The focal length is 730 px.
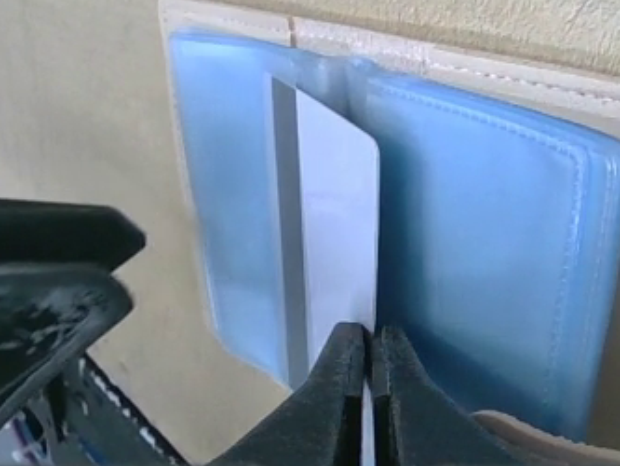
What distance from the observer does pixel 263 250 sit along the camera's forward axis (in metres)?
0.18

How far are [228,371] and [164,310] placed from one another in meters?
0.04

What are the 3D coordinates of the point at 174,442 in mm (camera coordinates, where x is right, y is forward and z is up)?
(-57, 313, -89)

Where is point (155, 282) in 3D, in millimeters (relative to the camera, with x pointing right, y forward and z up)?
(-57, 276, -18)

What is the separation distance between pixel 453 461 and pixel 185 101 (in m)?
0.14

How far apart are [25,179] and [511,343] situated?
1.038 feet

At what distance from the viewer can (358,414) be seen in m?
0.10

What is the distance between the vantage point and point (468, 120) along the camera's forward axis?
4.63 inches

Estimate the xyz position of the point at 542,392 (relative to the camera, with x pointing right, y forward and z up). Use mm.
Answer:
(39, 118, -26)

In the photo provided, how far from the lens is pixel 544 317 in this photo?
114 mm

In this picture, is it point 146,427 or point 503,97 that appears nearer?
point 503,97

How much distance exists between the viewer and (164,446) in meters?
0.32

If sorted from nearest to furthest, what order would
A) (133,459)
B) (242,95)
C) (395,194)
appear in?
1. (395,194)
2. (242,95)
3. (133,459)

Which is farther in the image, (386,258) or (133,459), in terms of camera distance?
(133,459)

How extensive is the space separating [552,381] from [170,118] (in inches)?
5.87

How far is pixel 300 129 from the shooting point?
0.15 metres

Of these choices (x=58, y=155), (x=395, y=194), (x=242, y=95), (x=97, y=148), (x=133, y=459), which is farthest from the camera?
(x=133, y=459)

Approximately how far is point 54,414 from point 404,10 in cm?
37.3

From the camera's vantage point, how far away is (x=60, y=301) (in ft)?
0.50

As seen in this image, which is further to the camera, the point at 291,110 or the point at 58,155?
the point at 58,155

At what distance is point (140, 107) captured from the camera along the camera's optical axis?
0.794 ft

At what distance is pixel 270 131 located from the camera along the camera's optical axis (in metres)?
0.17
